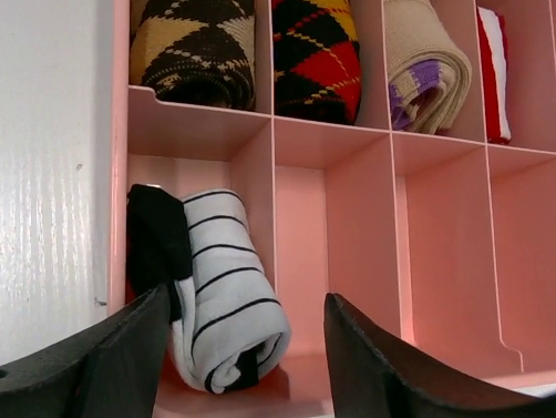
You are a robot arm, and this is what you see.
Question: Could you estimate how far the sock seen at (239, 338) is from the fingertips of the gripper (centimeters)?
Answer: 1.4 cm

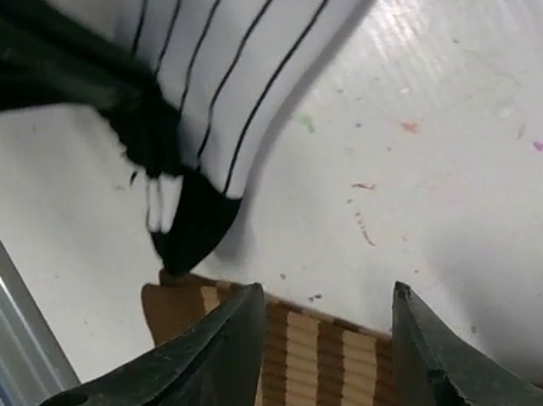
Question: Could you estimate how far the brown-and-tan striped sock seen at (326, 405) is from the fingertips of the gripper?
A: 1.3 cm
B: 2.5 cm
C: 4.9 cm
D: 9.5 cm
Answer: D

